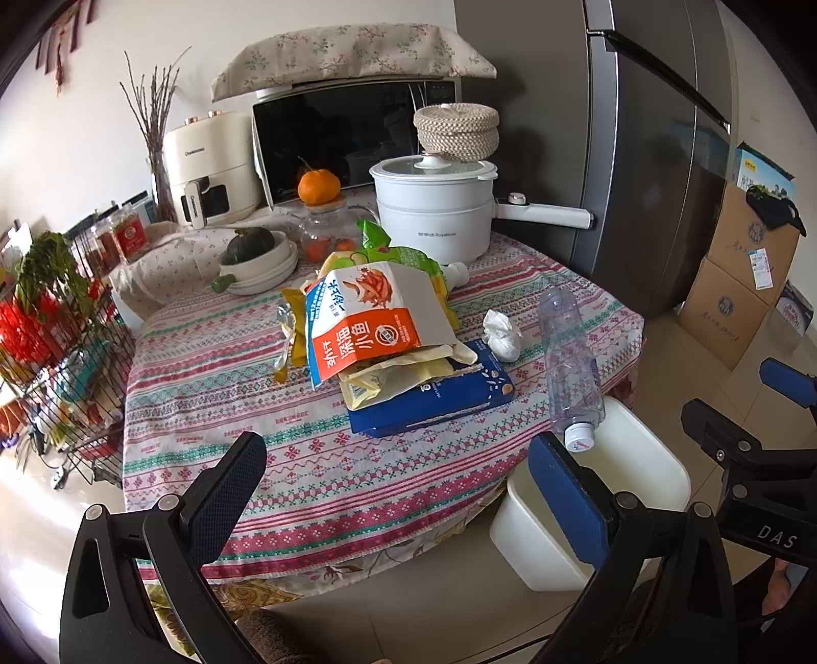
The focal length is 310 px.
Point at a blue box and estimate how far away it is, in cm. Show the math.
Pixel: (483, 386)
Endpoints: (348, 412), (502, 368)
Span in the image = sqrt((502 - 348)**2 + (412 - 368)**2) = 160 px
Physical span ~ 17.6 cm
Distance from the camera = focal length * physical span / span in the image = 310 * 17.6 / 160 = 34.1 cm
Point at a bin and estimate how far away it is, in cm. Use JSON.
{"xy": [628, 457], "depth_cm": 36.7}
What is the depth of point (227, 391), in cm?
37.6
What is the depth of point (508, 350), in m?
0.364
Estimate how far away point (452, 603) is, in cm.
39.8
